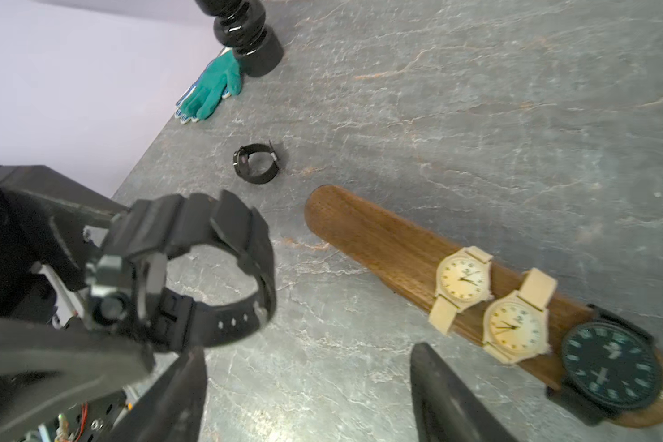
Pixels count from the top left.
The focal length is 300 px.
1. what in-plane offset gets the end effector aligned with the black watch at <612, 382> in the wrist cam view
right by 15.9 centimetres, then down by 6.5 centimetres
2. The beige watch at <516, 315> within 40 centimetres of the fingers' ends? Return a boolean.
true
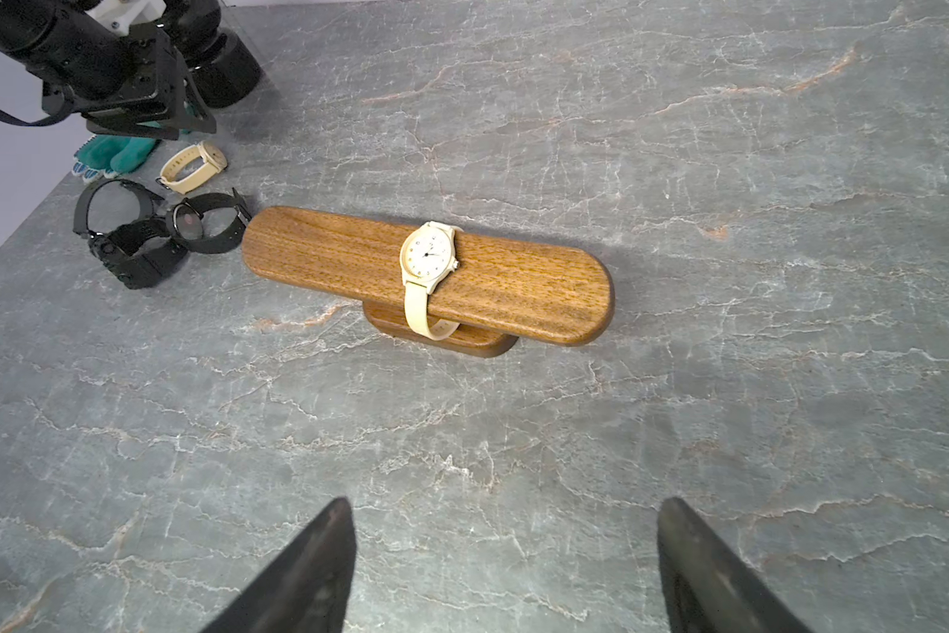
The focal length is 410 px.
3. The wooden stand at <521, 290> within 30 centimetres of the fingers' ends? Return a boolean.
true
